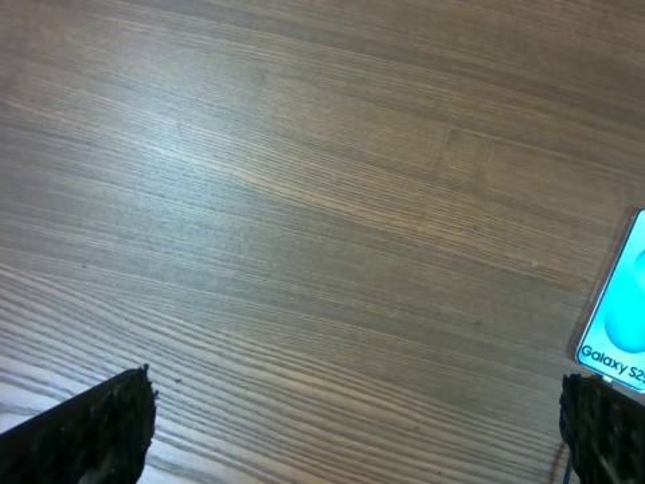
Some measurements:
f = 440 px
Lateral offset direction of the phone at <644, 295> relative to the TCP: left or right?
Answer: right
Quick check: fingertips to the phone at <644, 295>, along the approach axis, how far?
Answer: 24.5 centimeters
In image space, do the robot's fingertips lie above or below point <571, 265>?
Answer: below
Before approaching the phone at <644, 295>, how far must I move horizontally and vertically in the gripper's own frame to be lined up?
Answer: right by 24.0 centimeters / down by 13.2 centimeters
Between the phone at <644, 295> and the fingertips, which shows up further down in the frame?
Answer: the fingertips
